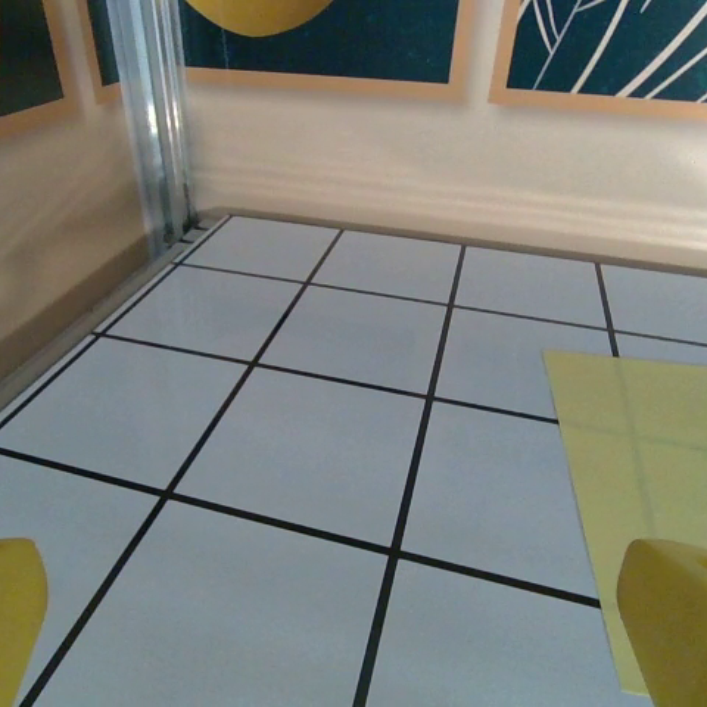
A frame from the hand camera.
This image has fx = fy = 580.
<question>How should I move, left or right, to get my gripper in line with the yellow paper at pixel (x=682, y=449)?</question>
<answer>Right</answer>
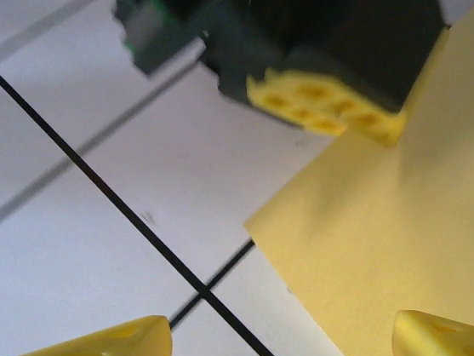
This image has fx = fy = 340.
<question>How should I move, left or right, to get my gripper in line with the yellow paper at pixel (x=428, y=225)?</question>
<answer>Right</answer>
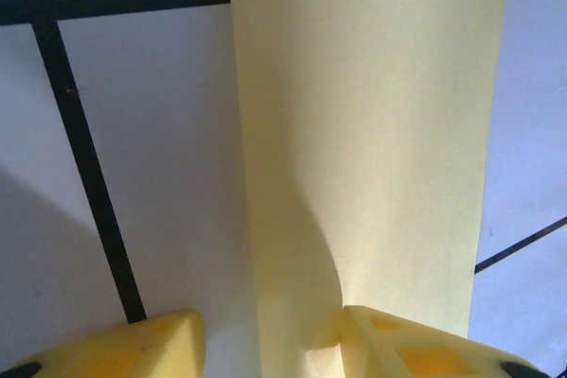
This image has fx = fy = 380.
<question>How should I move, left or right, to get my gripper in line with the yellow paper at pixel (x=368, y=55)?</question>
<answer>Right</answer>
